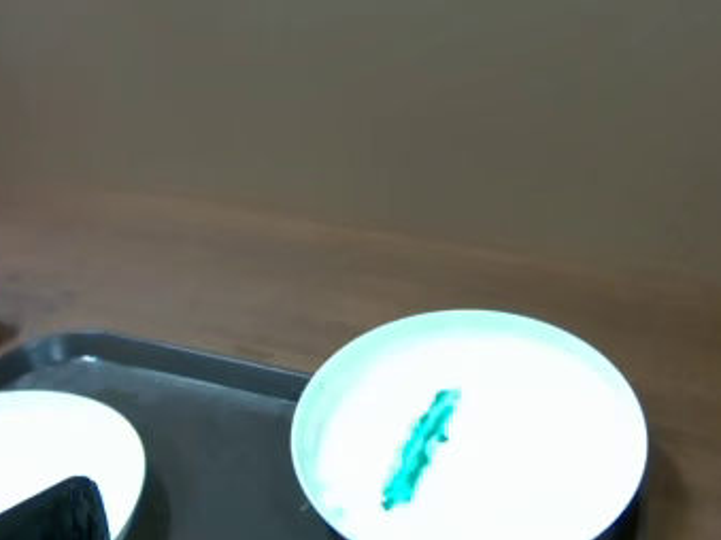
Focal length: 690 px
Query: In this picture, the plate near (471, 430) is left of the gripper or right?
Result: Right.
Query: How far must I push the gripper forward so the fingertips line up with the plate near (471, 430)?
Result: It's 245 mm.
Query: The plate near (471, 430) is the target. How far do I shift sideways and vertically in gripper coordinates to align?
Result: Shift 17 mm to the right and 181 mm down.
